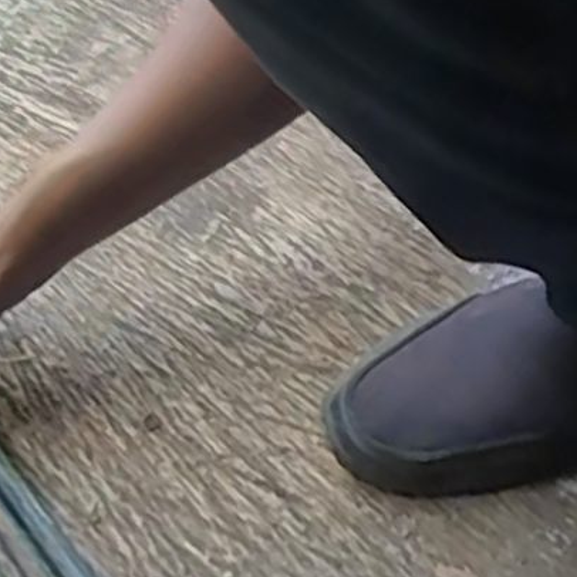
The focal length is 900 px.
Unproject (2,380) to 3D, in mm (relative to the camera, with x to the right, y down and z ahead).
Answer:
(-162, 51, 512)

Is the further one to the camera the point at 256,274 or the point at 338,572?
the point at 256,274

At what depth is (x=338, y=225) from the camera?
1.955 feet

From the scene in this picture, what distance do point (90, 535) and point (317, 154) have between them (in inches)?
12.22

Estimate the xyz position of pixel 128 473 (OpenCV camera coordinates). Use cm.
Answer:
(-8.3, 9.5, 47.2)

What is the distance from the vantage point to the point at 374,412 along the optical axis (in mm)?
442

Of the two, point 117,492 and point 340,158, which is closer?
point 117,492

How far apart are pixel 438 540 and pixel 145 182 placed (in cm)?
22.5

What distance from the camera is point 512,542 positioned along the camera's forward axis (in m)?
0.442

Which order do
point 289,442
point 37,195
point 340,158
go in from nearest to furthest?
point 37,195 → point 289,442 → point 340,158

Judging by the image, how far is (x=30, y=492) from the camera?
45.7cm

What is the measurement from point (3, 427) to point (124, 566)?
0.355 ft

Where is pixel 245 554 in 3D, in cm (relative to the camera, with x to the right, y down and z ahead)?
(-2.1, 12.6, 44.1)

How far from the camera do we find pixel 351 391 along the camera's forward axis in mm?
452

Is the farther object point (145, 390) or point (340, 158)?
point (340, 158)

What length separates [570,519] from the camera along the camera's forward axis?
0.451 metres

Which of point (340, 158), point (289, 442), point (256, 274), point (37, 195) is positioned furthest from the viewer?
point (340, 158)

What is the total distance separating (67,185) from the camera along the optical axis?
1.410 feet

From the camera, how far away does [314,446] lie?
0.479m

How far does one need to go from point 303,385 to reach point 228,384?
42 millimetres

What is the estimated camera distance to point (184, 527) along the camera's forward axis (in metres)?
0.453

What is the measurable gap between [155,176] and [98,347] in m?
0.130

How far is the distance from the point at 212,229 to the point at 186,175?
0.469ft
